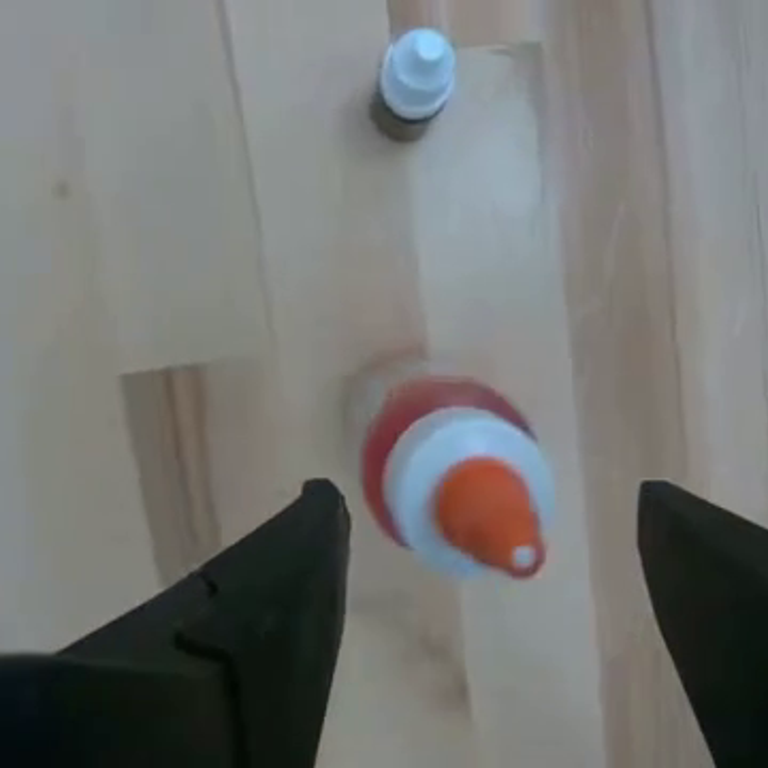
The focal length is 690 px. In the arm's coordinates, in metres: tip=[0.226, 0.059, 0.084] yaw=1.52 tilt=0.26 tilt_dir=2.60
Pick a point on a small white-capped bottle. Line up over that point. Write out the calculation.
Small white-capped bottle: pixel (414, 88)
Spot straight below the gripper: (495, 506)
Offset right in the image ≈ -0.006 m
Offset up in the image ≈ 0.082 m
Image right, in the arm's axes = (cos(yaw), sin(yaw)) = (cos(1.52), sin(1.52)) = (0.051, 0.999)
Image up, in the arm's axes = (-sin(yaw), cos(yaw)) = (-0.999, 0.051)
Move = offset right × image right + offset up × image up = -0.006 × (0.051, 0.999) + 0.082 × (-0.999, 0.051) = (-0.082, -0.002) m
Target = tip + move = (0.226, 0.059) + (-0.082, -0.002) = (0.144, 0.057) m
Length of the move = √((-0.082)² + (-0.002)²) = 0.082 m
Lined up before the move (within 0.02 m)? 0.082 ≥ 0.02, so no
